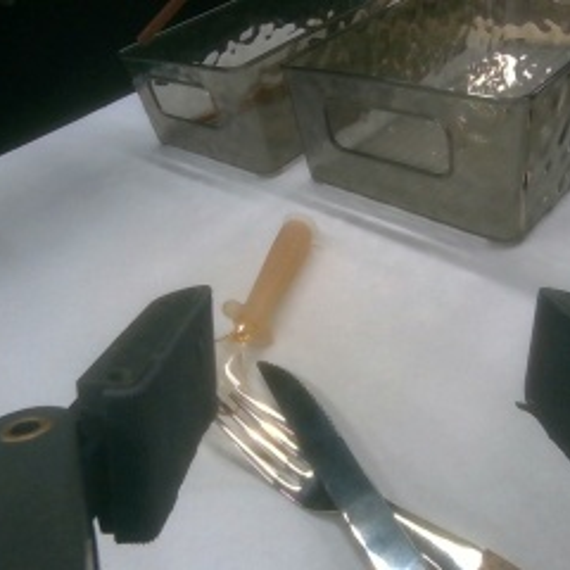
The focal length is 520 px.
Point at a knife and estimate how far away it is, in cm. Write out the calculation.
Pixel: (369, 516)
Edges: (321, 478), (353, 457)
Span in pixels = √((353 - 321)² + (478 - 457)²) = 38 px
Physical span ≈ 1.3 cm
Distance = focal length · physical span / span in pixels = 520 · 1.3 / 38 = 17.8 cm
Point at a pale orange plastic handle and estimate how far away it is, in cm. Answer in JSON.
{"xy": [250, 314], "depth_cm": 25.1}
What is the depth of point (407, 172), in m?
0.272
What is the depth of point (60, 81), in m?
0.693
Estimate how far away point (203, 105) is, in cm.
35.3
